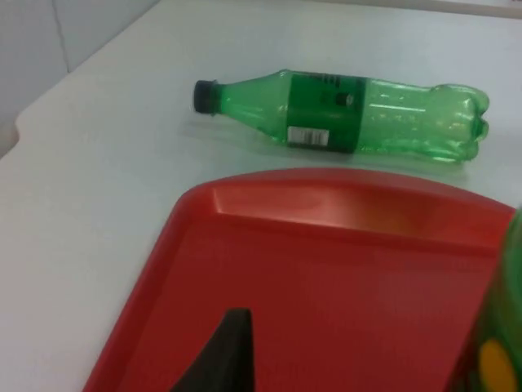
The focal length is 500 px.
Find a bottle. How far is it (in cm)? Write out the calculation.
Pixel: (303, 109)
Opposite edges: (194, 100), (487, 126)
Apparent size = √((487 − 194)² + (126 − 100)²) = 294 px
True size ≈ 23.5 cm
Depth = focal length × true size / apparent size = 500 × 23.5 / 294 = 40.0 cm
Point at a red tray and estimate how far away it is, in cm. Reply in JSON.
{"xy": [360, 269], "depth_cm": 30.8}
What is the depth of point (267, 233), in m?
0.332
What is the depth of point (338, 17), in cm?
73.5
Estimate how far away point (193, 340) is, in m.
0.260
